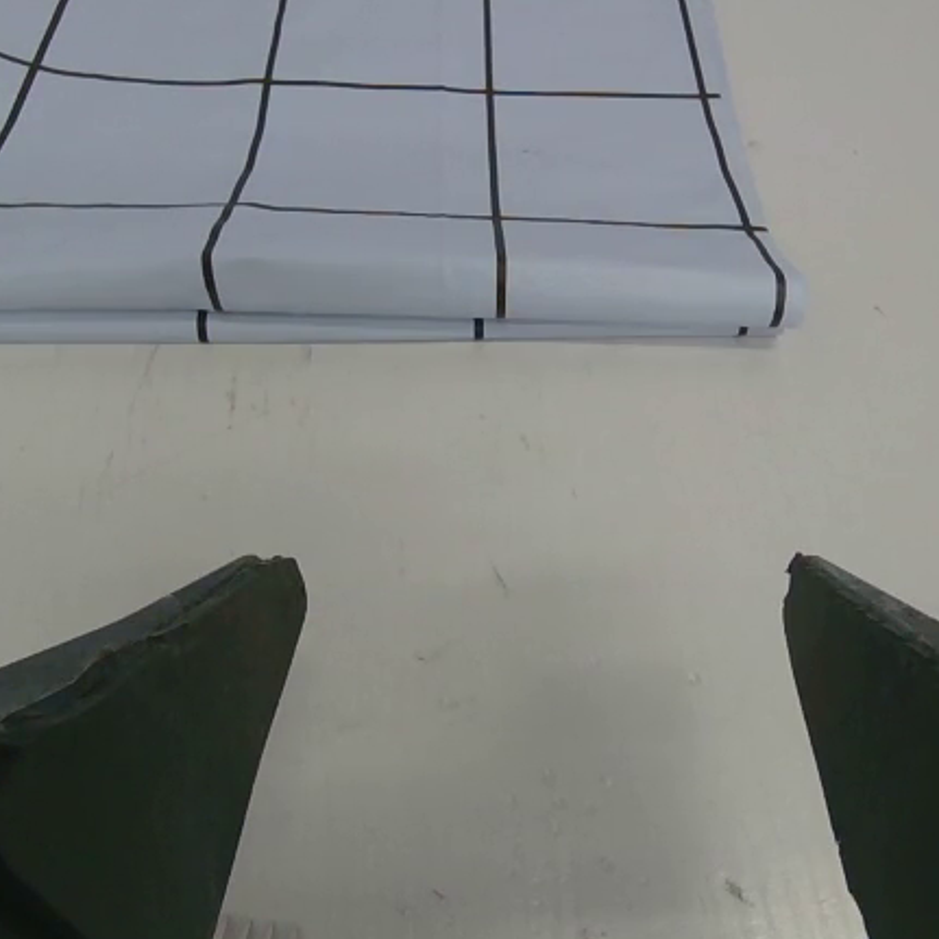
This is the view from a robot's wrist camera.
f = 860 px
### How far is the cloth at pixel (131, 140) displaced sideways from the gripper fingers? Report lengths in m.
0.144 metres to the left

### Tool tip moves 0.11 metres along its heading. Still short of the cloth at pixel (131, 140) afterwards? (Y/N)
Y

